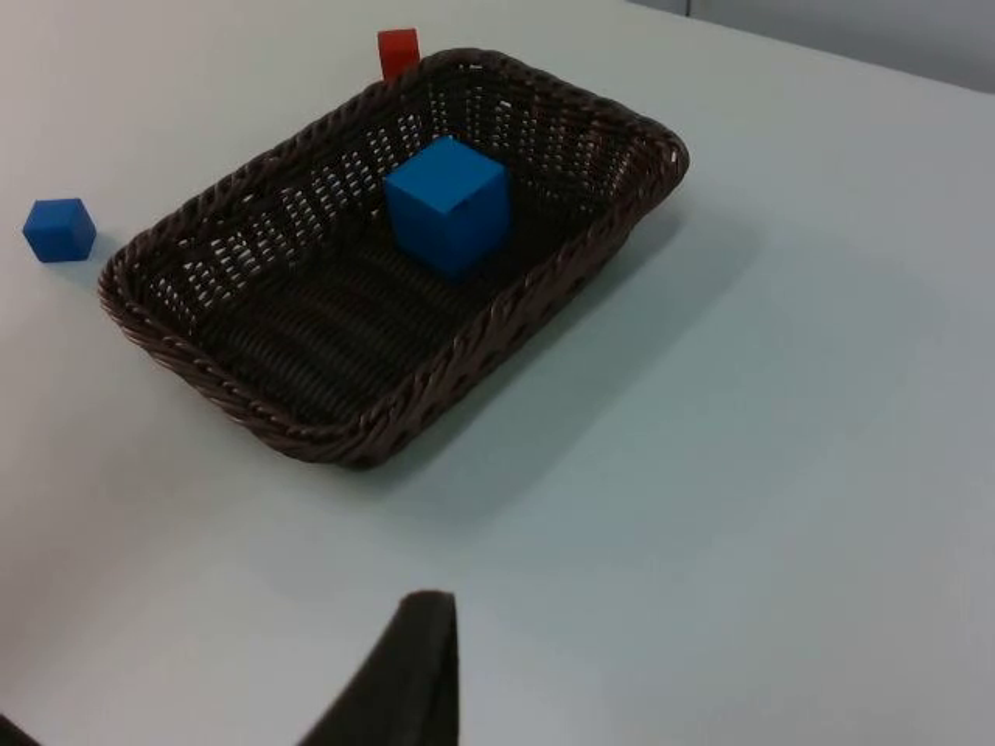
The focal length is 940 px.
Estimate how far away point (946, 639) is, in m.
0.401
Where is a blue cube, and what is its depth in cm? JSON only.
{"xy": [448, 204], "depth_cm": 50.5}
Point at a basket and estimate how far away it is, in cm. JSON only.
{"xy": [513, 303], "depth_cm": 45.9}
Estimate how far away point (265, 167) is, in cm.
52.7
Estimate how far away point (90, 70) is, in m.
0.737
